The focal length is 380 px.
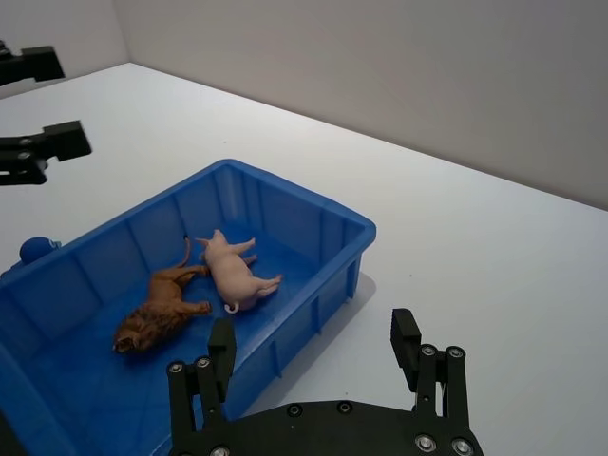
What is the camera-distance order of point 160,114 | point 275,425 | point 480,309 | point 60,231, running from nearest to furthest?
point 275,425
point 480,309
point 60,231
point 160,114

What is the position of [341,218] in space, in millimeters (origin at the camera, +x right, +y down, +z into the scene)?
(32, -8, 308)

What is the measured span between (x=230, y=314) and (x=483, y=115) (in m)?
0.373

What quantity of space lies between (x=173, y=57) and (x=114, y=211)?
1.509 ft

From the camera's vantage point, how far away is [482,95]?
0.437 meters

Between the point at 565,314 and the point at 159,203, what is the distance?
1.176 feet

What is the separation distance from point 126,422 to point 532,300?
33.4cm

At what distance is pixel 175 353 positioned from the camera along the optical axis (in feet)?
0.944

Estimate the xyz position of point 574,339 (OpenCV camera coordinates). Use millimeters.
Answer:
(215, 88, 293)

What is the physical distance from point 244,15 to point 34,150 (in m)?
0.497

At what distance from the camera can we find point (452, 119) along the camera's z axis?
1.557 ft

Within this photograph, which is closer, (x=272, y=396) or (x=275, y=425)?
(x=275, y=425)

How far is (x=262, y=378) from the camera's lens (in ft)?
0.842

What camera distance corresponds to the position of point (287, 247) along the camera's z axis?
0.374 metres

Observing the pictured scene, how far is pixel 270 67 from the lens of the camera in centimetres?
61.2

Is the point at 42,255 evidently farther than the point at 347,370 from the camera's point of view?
Yes

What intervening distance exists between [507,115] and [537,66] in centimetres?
5.8

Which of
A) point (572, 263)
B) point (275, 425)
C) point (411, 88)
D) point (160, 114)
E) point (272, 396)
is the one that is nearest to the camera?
point (275, 425)

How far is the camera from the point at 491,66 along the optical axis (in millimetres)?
415

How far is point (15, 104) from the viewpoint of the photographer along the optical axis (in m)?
0.662

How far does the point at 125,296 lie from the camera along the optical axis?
12.93 inches

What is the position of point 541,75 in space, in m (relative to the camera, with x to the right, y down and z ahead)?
(0.252, -0.161, 0.389)

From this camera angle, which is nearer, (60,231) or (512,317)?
(512,317)
